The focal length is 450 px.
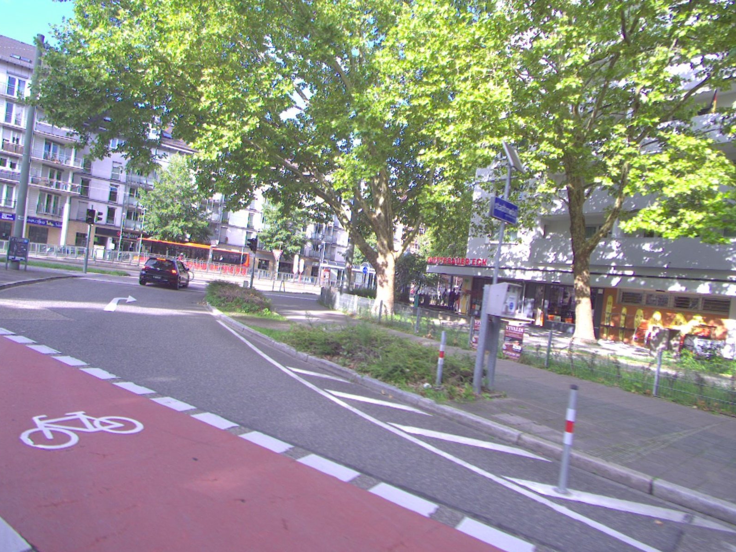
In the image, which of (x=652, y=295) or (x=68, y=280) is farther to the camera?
(x=652, y=295)

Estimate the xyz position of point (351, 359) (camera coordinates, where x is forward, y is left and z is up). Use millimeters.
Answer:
(8341, 300, -1477)

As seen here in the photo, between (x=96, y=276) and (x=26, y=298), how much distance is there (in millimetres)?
12312

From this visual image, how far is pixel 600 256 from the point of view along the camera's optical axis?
24.4m

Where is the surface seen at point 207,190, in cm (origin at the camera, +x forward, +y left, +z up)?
(2464, 869, 446)

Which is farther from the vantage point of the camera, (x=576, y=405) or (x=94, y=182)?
(x=94, y=182)

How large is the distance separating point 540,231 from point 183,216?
1682 inches

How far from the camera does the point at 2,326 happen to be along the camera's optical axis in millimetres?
7476

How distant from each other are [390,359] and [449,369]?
101 centimetres

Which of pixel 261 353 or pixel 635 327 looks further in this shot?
pixel 635 327

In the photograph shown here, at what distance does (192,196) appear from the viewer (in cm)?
5751

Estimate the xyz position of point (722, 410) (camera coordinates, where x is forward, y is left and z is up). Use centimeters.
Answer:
(808, -630, -230)

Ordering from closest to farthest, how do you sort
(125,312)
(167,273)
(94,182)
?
(125,312) → (167,273) → (94,182)

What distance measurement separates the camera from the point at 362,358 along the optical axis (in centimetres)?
811

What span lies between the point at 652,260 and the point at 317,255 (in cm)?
5560

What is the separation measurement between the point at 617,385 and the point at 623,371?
245 centimetres

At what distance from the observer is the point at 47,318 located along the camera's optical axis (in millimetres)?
8911

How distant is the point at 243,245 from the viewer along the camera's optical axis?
6737 cm

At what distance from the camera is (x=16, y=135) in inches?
1892

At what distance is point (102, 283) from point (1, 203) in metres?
40.0

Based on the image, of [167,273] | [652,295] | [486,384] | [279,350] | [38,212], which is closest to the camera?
[486,384]

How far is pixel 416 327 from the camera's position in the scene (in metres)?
16.6

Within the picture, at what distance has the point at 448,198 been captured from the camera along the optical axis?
13993 mm
